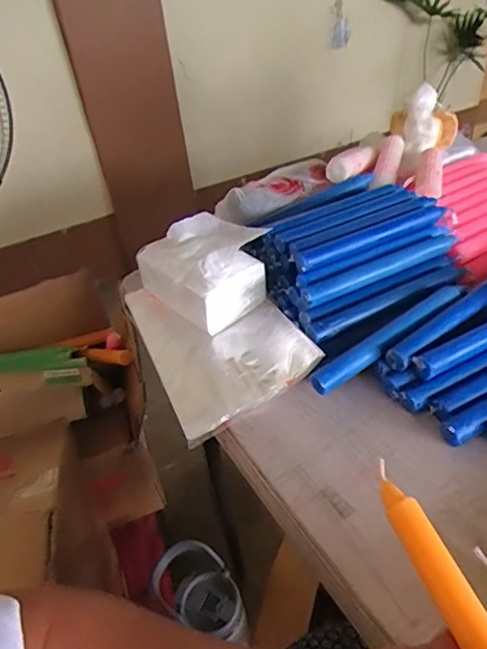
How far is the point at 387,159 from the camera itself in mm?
762

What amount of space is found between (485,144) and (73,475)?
0.844 metres

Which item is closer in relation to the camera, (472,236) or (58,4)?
(472,236)

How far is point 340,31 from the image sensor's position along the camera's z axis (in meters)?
2.036

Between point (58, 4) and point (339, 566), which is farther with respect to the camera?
point (58, 4)

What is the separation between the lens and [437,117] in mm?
781

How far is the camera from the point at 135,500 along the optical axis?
881 mm

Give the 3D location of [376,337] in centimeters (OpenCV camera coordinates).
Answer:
(13.0, 1.3, 50.8)

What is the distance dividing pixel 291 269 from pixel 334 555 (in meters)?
0.323

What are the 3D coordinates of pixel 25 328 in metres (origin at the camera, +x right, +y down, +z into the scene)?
(-0.399, 0.008, 0.954)

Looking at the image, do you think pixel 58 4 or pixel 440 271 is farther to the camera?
pixel 58 4

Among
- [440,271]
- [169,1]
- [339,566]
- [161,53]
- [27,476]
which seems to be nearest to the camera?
[339,566]

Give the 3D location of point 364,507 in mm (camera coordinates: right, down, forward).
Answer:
(95, 144, 411)

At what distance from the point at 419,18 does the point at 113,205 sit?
56.12 inches

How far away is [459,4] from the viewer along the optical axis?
210.7 cm

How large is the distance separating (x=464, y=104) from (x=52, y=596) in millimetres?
2714

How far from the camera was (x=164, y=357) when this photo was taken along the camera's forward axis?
1.890ft

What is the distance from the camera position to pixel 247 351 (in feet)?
1.853

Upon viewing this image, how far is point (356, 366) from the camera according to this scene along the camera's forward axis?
19.33 inches

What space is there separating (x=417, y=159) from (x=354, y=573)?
0.614 meters

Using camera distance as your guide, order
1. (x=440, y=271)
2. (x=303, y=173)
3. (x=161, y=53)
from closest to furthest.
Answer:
(x=440, y=271)
(x=303, y=173)
(x=161, y=53)

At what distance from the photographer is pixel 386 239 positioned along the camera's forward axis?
600 millimetres

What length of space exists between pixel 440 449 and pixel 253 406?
0.560ft
